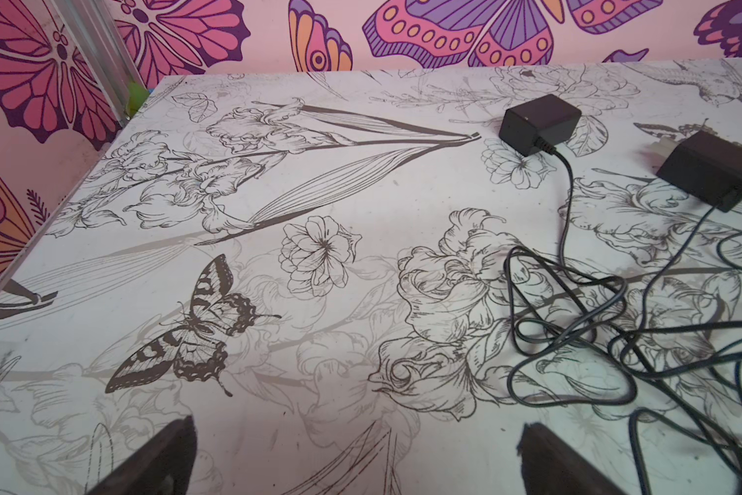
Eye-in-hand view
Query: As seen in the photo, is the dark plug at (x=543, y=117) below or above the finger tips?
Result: Above
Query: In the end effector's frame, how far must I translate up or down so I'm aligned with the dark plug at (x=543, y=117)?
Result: Up: 2.3 in
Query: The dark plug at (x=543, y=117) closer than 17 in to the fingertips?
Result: Yes
